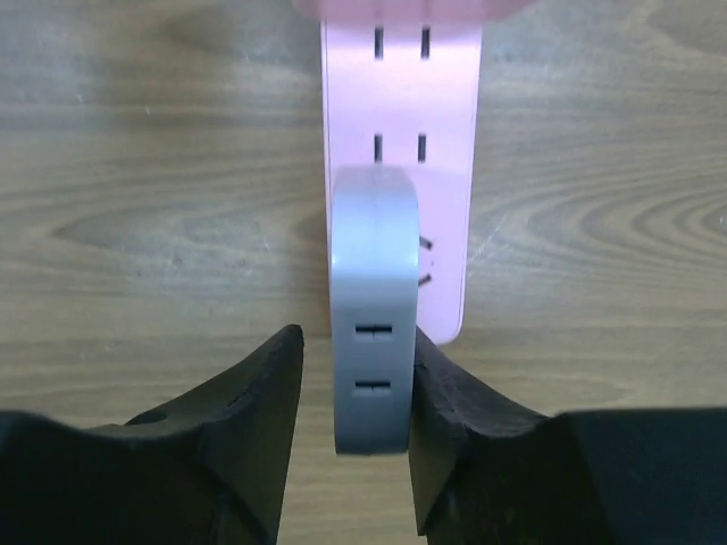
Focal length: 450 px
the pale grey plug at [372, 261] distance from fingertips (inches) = 2.7
